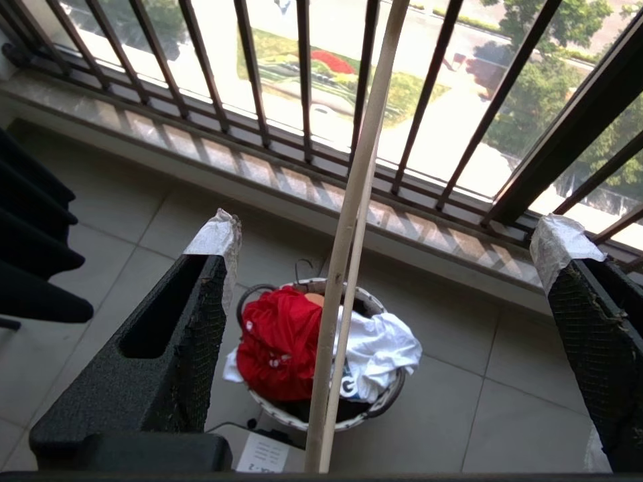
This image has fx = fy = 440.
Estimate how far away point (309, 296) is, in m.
1.038
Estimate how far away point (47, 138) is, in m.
1.497
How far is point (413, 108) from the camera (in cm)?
90.4
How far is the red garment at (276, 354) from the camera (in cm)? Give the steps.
Physical size ≈ 24.7 cm
Endpoints: (271, 399), (285, 286)
Size in the image = √((285 - 271)² + (399 - 286)²) = 114 px
Depth = focal length · physical size / size in the image = 440 · 24.7 / 114 = 95.3 cm
